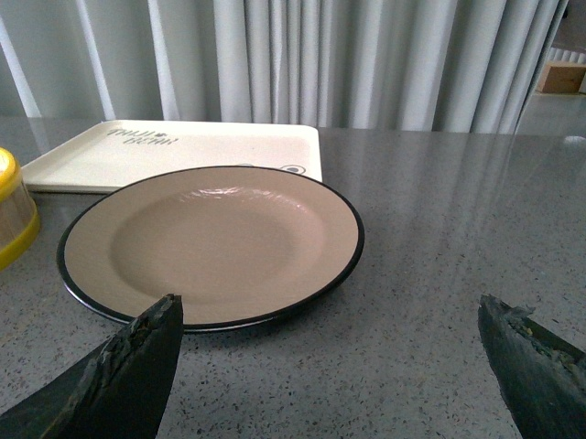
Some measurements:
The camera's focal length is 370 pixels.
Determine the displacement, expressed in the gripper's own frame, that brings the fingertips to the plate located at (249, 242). left by 4.7 cm, then down by 10.5 cm, then forward by 19.4 cm
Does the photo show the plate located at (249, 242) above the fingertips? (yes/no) yes
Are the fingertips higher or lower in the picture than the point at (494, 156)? lower
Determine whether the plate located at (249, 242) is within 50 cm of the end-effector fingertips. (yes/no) yes
